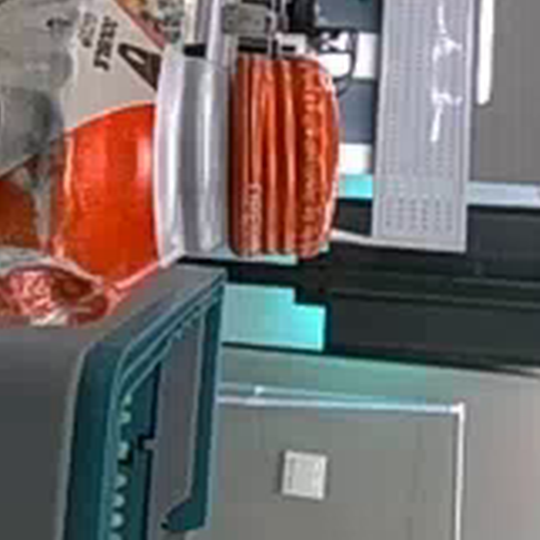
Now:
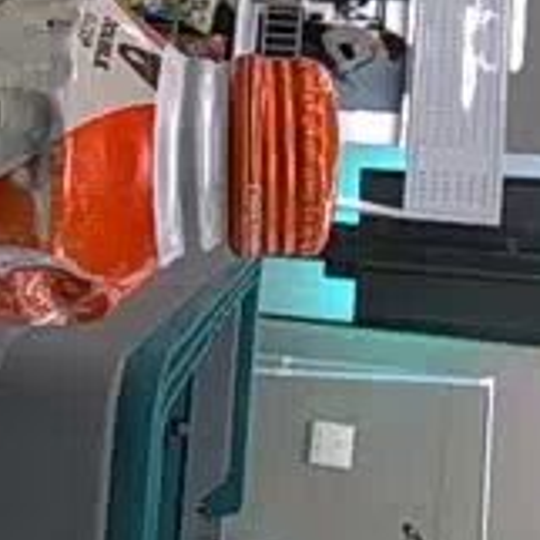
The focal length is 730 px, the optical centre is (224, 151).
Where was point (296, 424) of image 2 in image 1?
[268, 454]
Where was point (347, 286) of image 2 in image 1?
[317, 313]
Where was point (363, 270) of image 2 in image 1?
[333, 296]
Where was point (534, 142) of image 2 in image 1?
[500, 171]
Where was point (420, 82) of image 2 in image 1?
[389, 112]
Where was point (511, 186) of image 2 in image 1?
[475, 213]
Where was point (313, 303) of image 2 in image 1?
[284, 331]
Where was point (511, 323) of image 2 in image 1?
[478, 349]
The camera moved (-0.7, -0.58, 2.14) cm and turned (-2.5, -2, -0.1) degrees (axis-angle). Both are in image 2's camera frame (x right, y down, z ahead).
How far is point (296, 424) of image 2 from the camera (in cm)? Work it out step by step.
In image 1: (268, 454)
Lens distortion: small
With the camera's turn undone = (268, 454) rotated by (2.5, 2, 0.1) degrees = (292, 418)
Shift in y = 418 − 424 = -6 px, too small to triangulate
Depth ≈ 220.4 cm
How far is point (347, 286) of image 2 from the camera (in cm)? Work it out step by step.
In image 1: (317, 313)
Lens distortion: small
With the camera's turn undone = (317, 313) rotated by (2.5, 2, 0.1) degrees = (342, 281)
Shift in x = 342 − 347 = -5 px, too small to triangulate
Depth ≈ 223.8 cm
